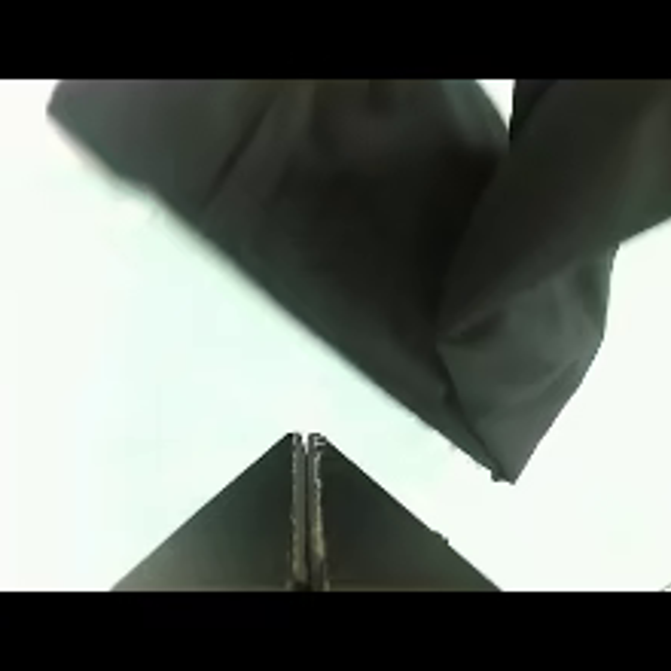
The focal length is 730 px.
> What's the distance from my viewpoint to point (574, 541)? (in cm) Number only.
51.2
> How far does the camera sit from point (642, 394)? (in cm) Number only.
54.9
> What's the 3D distance point (617, 419) to point (65, 330)? (in cm) Number only.
40.4
